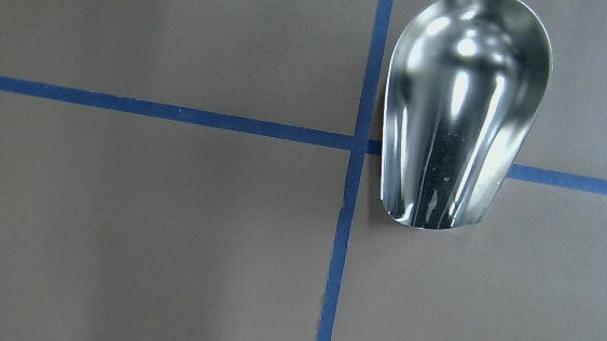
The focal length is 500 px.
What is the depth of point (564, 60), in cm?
34.3
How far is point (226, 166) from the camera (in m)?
0.347
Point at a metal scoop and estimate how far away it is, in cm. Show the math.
Pixel: (463, 104)
Edges: (386, 84), (534, 117)
Size in the image = √((534 − 386)² + (117 − 84)²) = 152 px
Physical size ≈ 9.4 cm
Depth = focal length × physical size / size in the image = 500 × 9.4 / 152 = 30.9 cm
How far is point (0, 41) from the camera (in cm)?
34.6
